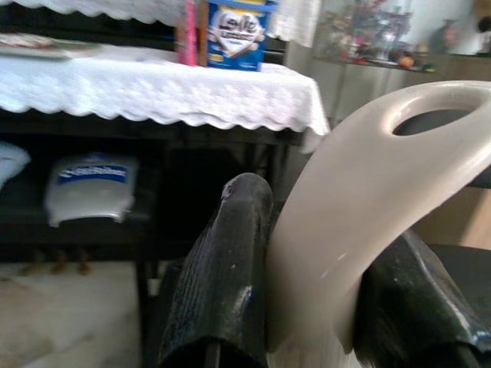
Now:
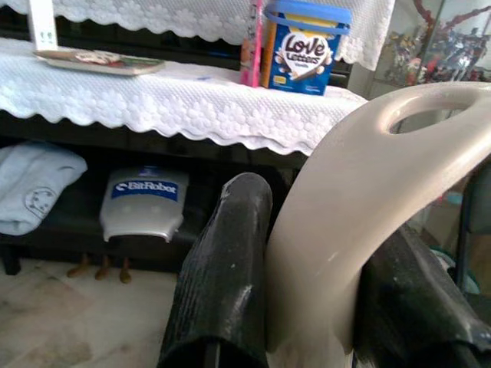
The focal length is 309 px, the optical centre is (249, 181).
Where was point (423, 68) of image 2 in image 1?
[354, 44]
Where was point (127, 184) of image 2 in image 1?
[73, 171]
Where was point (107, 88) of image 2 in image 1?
[39, 72]
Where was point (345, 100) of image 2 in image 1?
[279, 75]
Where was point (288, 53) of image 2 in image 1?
[221, 31]
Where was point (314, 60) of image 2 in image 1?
[248, 38]
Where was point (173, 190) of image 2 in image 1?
[123, 173]
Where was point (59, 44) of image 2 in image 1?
out of view
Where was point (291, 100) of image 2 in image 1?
[228, 76]
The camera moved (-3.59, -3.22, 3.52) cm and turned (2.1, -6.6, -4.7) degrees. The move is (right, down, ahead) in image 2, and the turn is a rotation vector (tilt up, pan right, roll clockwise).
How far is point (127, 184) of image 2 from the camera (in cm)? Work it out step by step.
In image 1: (73, 171)
Lens distortion: small
Without the rotation = (73, 171) rotated by (-2.1, 6.6, 4.7) degrees = (118, 170)
Parallax in y = 170 - 184 = -14 px
Pixels from centre = 170 - 181 = -11 px
Depth = (focal length × move down - pixels from centre × move ahead) / parallax = (309 × (-3.22) - (-11) × 3.52) / (-14) = (-994.98 - (-38.72)) / (-14) = -956.26 / (-14) = 68.3 cm
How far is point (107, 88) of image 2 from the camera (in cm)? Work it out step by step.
In image 1: (39, 72)
Lens distortion: small
Without the rotation = (39, 72) rotated by (-2.1, 6.6, 4.7) degrees = (98, 77)
Parallax in y = 77 - 88 = -11 px
Pixels from centre = 77 - 181 = -104 px
Depth = (focal length × move down - pixels from centre × move ahead) / parallax = (309 × (-3.22) - (-104) × 3.52) / (-11) = (-994.98 - (-366.08)) / (-11) = -628.9 / (-11) = 57.2 cm
